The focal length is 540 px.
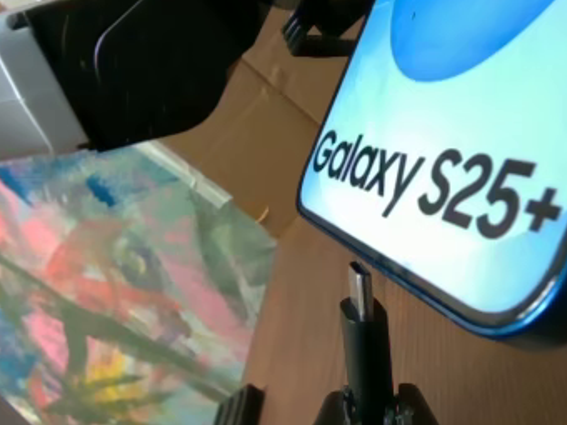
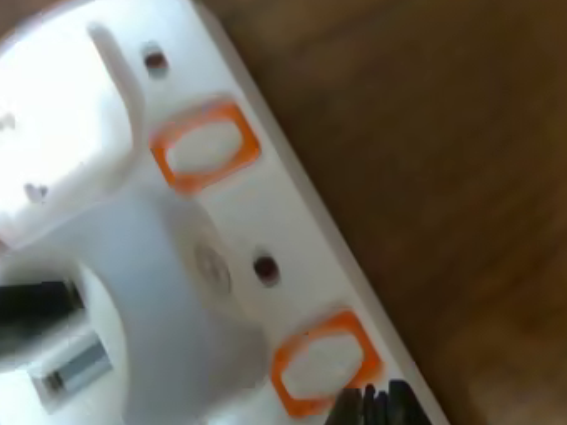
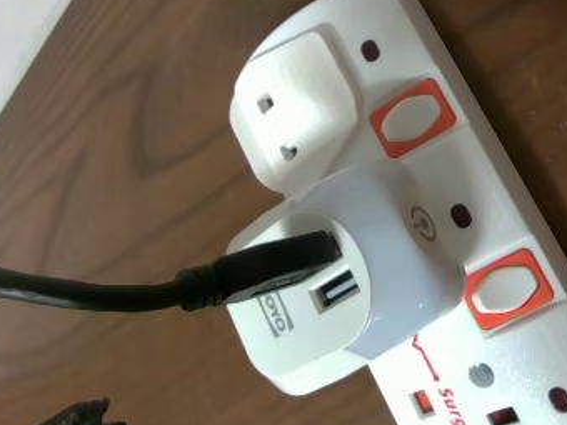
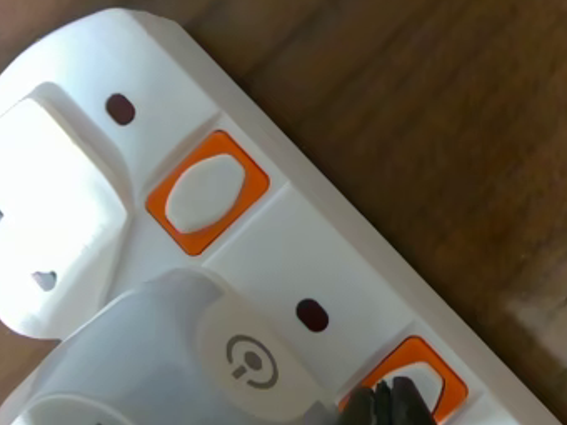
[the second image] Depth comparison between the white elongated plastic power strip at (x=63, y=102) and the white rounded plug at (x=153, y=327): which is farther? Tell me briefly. The white elongated plastic power strip.
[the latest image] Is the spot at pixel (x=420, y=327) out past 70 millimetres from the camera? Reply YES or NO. YES
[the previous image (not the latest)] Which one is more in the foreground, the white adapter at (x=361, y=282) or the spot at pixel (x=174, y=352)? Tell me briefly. The white adapter at (x=361, y=282), I think.
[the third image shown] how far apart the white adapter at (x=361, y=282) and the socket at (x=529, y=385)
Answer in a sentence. The distance is about 56 millimetres.
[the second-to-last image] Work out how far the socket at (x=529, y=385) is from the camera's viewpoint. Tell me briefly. 134 millimetres.
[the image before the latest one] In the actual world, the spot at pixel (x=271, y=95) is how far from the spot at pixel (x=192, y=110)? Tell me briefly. About 77 millimetres apart.
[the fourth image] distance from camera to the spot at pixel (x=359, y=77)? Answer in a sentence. The camera is 112 millimetres from the spot at pixel (x=359, y=77).
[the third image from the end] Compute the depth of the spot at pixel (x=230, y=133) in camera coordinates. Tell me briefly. 123 millimetres.
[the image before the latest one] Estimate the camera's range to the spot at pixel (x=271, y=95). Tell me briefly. Estimated at 176 millimetres.
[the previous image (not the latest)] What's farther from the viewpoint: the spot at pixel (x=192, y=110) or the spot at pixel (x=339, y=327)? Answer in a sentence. The spot at pixel (x=192, y=110) is the farther one.
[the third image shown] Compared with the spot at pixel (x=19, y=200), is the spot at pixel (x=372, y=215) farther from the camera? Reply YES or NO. NO
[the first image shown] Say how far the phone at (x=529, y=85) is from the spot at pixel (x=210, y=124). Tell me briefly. 817 millimetres
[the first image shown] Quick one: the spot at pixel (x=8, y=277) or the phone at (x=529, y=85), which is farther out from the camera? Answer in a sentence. The spot at pixel (x=8, y=277) is deeper.
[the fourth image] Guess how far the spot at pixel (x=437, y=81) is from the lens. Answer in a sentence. It's 106 millimetres away.
